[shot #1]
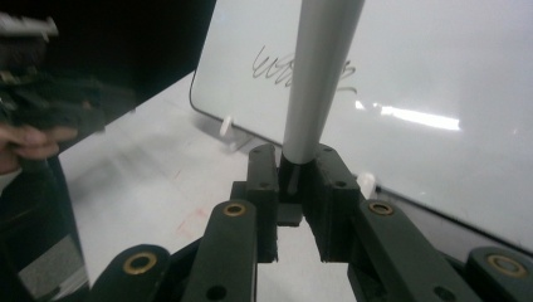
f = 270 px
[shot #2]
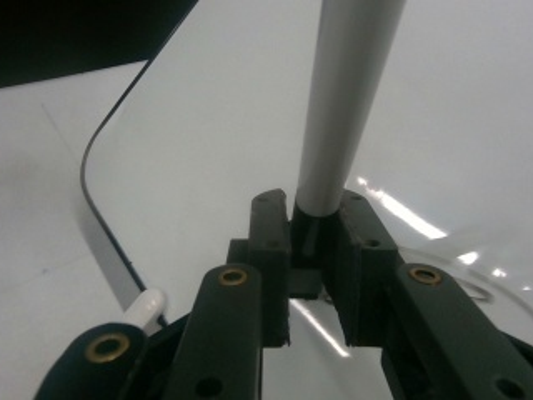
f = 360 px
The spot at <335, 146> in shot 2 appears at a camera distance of 7.4 centimeters.
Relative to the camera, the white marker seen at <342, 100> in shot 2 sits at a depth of 6.5 centimeters.
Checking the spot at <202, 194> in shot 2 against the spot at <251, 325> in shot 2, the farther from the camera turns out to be the spot at <202, 194> in shot 2.
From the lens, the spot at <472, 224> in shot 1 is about 13.4 centimeters away.
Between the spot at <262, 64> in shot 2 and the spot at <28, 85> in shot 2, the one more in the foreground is the spot at <262, 64> in shot 2.
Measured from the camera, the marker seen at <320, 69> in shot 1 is 6.4 centimeters away.
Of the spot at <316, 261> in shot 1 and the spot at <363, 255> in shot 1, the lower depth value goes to the spot at <363, 255> in shot 1.
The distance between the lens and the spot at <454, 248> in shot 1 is 15.7 centimeters.
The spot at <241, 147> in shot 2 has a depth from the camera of 15.1 centimeters.
